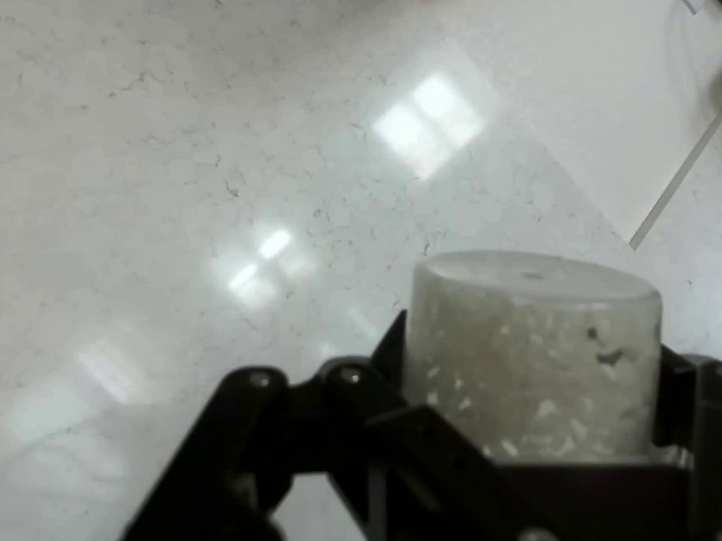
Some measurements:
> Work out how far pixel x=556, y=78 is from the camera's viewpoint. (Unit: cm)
58.4 cm
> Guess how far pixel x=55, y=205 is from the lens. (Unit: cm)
36.6 cm
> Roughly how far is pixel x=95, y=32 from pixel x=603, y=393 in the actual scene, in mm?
419 mm
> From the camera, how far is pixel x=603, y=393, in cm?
11.5 cm
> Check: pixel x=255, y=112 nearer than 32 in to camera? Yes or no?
Yes
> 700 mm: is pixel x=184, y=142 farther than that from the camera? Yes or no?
No
